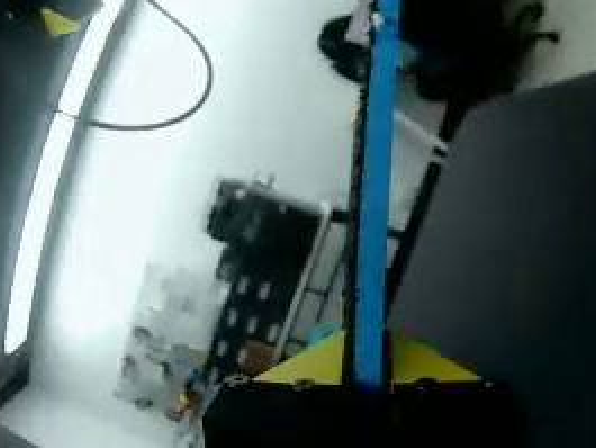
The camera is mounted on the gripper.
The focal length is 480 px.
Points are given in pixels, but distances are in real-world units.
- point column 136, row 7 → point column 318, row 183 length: 6 feet
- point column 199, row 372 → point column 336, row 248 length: 5 feet
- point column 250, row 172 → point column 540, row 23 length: 7 feet
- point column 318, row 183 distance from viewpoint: 10 feet
